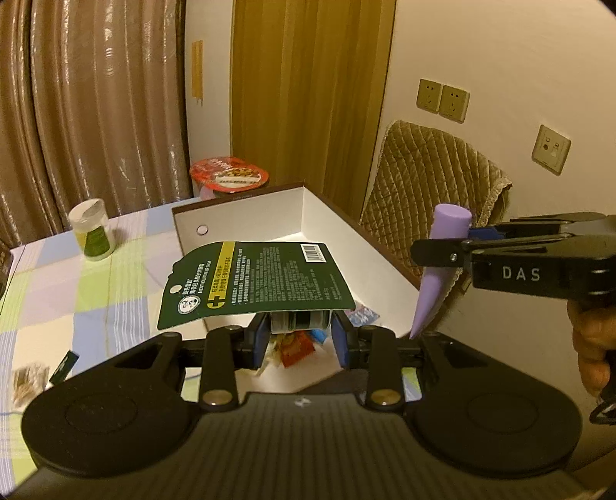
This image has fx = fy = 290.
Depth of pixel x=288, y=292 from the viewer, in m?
0.154 m
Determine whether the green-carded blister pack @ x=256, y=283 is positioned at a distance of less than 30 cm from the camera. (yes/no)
yes
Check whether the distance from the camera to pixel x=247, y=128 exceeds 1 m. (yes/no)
no
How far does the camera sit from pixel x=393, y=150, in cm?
79.0 cm
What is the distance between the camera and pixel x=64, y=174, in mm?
1080 mm
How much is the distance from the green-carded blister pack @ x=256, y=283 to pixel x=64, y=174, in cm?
157.3 cm
